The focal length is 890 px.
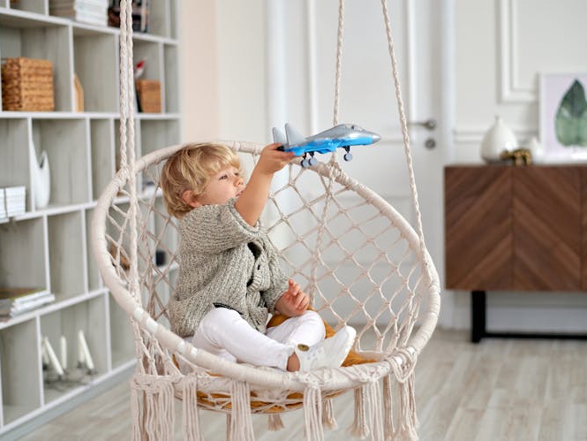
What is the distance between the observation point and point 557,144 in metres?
4.06

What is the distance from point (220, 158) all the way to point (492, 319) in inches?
94.9

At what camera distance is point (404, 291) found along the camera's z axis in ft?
14.2

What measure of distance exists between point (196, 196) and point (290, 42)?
96.1 inches

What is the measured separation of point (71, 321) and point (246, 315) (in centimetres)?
158

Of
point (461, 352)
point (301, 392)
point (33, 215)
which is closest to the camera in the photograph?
point (301, 392)

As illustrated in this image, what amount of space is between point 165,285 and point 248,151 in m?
1.59

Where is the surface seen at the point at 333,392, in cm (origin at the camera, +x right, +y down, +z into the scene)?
(8, 36, 187)

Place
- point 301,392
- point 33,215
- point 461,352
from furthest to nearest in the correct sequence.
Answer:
point 461,352
point 33,215
point 301,392

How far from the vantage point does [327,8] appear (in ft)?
14.5

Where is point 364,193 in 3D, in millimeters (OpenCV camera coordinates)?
(192, -73, 2390)

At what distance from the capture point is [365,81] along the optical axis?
4.37 meters

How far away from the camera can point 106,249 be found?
6.37 ft

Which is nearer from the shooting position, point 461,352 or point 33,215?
point 33,215

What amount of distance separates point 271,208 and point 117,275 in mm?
2647

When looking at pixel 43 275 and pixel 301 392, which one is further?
pixel 43 275

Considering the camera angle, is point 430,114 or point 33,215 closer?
point 33,215

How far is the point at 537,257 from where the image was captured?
385cm

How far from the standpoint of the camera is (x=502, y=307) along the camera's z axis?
4221 millimetres

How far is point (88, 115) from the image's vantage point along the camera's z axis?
10.7 ft

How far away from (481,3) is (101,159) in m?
1.93

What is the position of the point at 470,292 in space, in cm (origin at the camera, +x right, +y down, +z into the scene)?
(82, 33, 412)

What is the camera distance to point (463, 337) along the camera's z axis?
414cm
